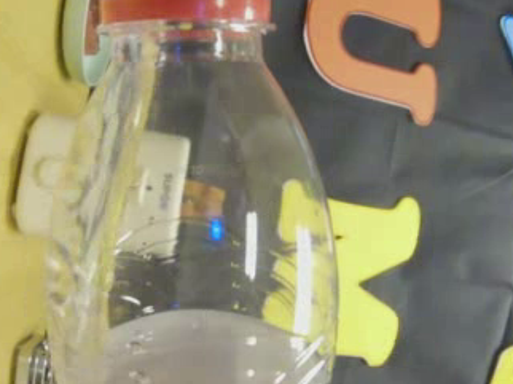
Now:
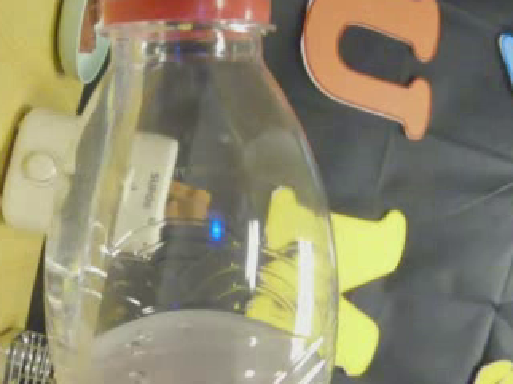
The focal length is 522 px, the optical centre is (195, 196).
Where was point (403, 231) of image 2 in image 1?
[417, 218]
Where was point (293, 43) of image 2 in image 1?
[296, 35]
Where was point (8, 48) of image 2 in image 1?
[14, 54]
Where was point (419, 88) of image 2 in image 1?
[424, 74]
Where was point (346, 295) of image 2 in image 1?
[361, 286]
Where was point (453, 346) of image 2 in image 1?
[473, 331]
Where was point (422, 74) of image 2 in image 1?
[427, 59]
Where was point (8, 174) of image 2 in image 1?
[21, 182]
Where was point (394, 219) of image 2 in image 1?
[406, 206]
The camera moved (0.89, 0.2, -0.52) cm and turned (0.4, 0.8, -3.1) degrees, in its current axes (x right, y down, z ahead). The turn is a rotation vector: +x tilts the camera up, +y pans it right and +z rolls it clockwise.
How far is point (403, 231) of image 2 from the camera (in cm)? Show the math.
Same point in image 1: (417, 218)
Lens distortion: too large to triangulate
Estimated depth ~ 92.8 cm
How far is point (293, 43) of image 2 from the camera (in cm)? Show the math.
Same point in image 1: (296, 35)
Lens distortion: too large to triangulate
Estimated depth ~ 88.6 cm
